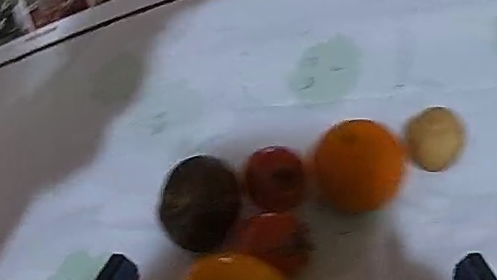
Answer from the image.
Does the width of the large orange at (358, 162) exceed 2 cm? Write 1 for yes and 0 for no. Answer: 1
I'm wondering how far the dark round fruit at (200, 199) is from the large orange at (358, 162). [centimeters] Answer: 6.4 cm
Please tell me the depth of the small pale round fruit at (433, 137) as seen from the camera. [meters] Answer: 0.203 m
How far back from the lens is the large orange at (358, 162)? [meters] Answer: 0.188 m
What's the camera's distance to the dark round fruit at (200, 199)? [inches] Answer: 7.7 in
